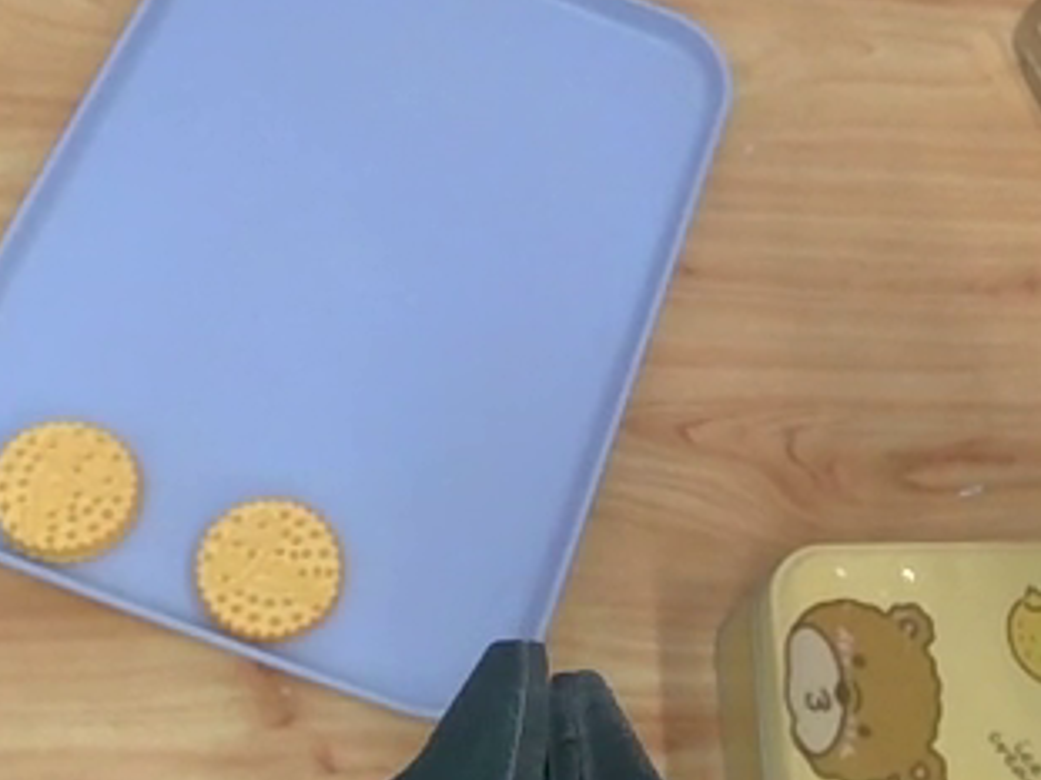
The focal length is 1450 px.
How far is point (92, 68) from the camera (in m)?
0.540
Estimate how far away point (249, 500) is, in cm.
47.9
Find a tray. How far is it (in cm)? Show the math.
Location: (323, 279)
Edge pixels: (44, 174), (624, 400)
Size in the image = √((624 - 44)² + (400 - 174)²) = 622 px
Physical size ≈ 22.3 cm
Depth = focal length · physical size / size in the image = 1450 · 22.3 / 622 = 52.0 cm
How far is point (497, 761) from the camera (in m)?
0.110
